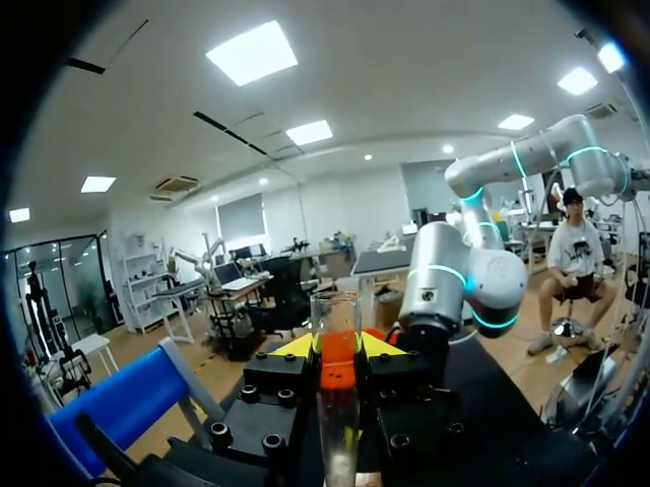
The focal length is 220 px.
The spot at pixel (368,223) lies at roughly 510cm from the camera.
The spot at pixel (308,98) and the spot at pixel (445,97) are 177cm apart.
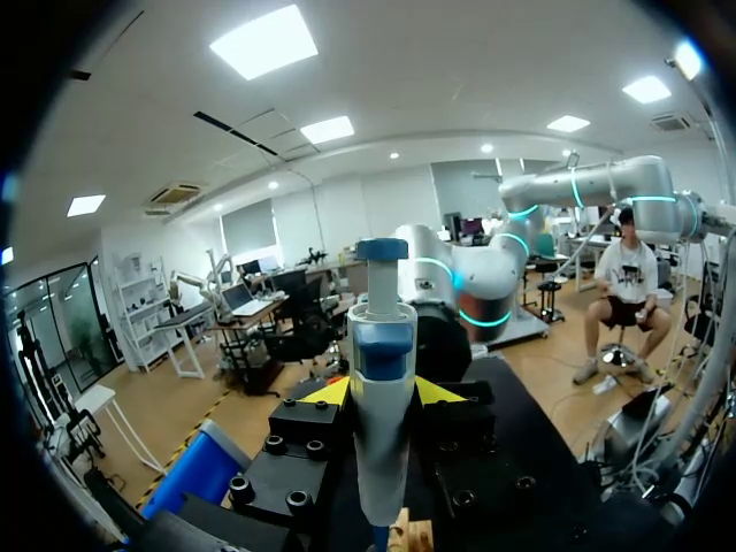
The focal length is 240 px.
The spot at pixel (319,169) lies at roughly 401cm from the camera.
The spot at pixel (259,415) and the spot at pixel (547,327) are 273cm apart.
